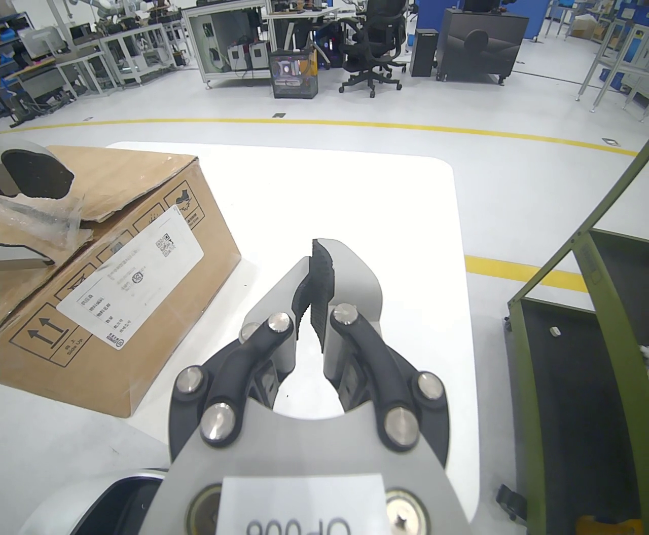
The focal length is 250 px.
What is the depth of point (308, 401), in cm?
24.6
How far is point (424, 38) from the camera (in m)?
2.738
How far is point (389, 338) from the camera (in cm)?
27.9
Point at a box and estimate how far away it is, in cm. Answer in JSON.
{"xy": [116, 284], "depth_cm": 21.0}
